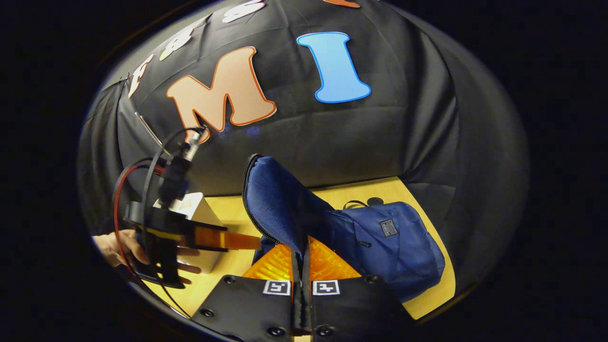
| the white bookshelf at (199, 209) depth estimate | 0.33m. |
| the surface at (278, 135)/the surface at (204, 178) closer to camera | The surface at (278, 135). |
| the surface at (384, 226) distance from lens | 0.28m. |
| viewer distance to the surface at (324, 249) | 0.11m. |
| the surface at (216, 270) camera distance | 0.29m. |
| the surface at (384, 226) ↔ the white bookshelf at (199, 209) distance | 0.46m. |
| the surface at (237, 147) depth estimate | 0.45m. |
